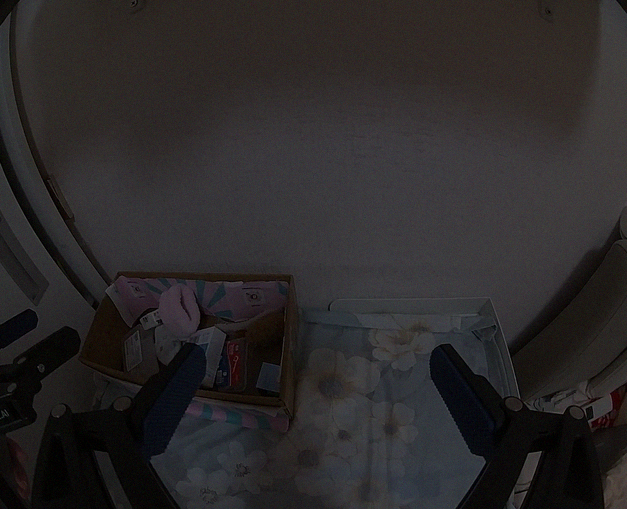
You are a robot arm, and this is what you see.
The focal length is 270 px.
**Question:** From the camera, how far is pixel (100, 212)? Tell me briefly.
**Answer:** Looking through the camera, pixel (100, 212) is about 30.3 cm away.

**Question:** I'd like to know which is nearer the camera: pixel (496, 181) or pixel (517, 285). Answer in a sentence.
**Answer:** Between pixel (496, 181) and pixel (517, 285), the lens is nearest to pixel (496, 181).

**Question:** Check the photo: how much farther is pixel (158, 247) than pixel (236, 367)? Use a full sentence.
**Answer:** The depth of pixel (158, 247) minus the depth of pixel (236, 367) comes out to 5.0 cm.

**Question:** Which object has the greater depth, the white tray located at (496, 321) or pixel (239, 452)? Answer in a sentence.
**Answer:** Between the white tray located at (496, 321) and pixel (239, 452), the one lying at greater depth is the white tray located at (496, 321).

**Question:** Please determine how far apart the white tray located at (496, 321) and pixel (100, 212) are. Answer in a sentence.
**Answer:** The vector from the white tray located at (496, 321) to pixel (100, 212) has a length of 63.2 cm.

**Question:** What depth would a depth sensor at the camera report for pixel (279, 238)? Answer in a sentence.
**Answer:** Seen from the camera, pixel (279, 238) lies at a depth of 32.5 cm.

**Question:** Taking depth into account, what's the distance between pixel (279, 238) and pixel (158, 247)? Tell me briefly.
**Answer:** distance from pixel (279, 238) to pixel (158, 247) is roughly 19.1 cm

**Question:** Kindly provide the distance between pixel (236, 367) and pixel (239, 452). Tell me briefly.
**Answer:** distance from pixel (236, 367) to pixel (239, 452) is roughly 12.0 cm

